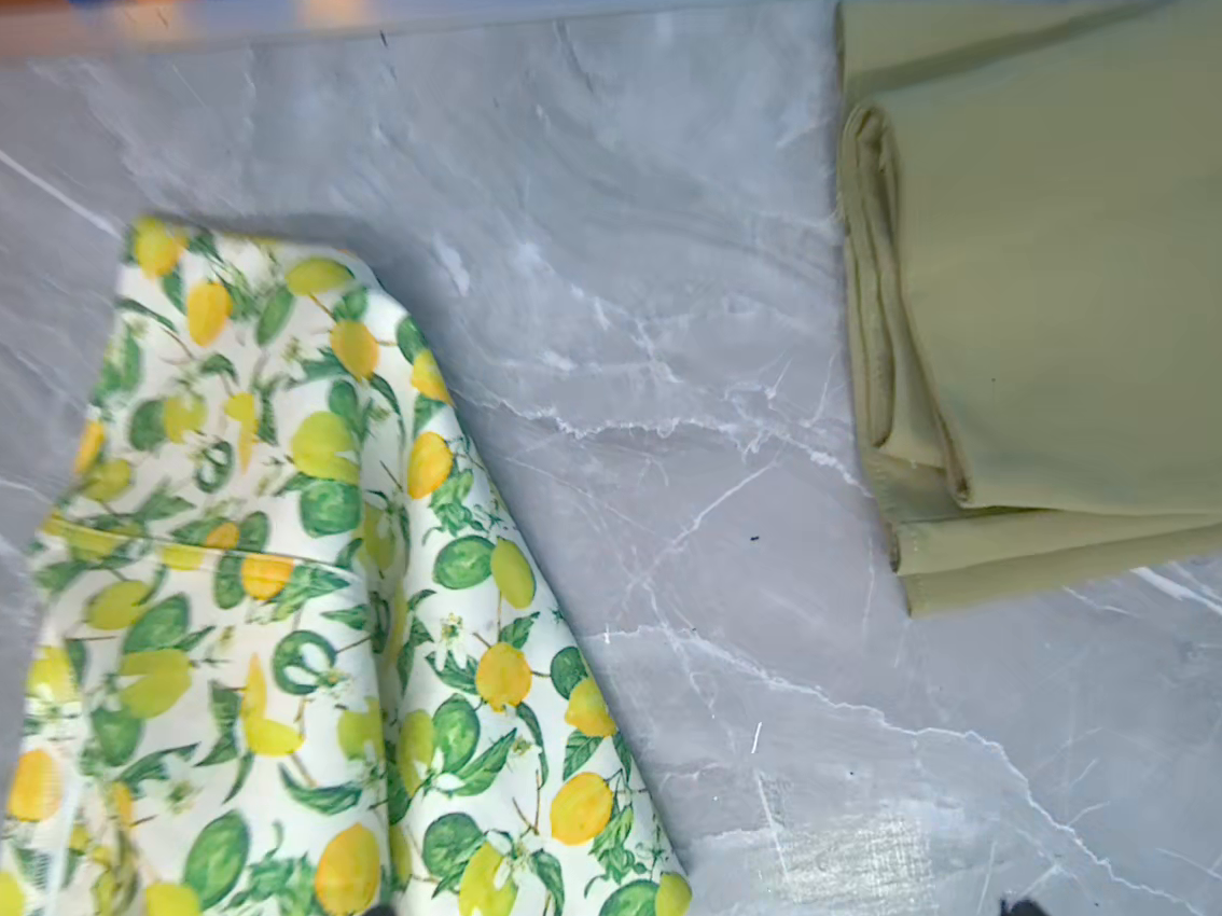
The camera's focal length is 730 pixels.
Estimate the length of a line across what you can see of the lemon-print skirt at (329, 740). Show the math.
Physical span ≈ 23.6 cm
Edges: (26, 702), (641, 780)
Span in pixels = √((641 − 26)² + (780 − 702)²) = 620 px
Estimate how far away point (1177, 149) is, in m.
0.30
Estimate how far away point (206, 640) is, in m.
0.24
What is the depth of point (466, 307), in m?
0.30
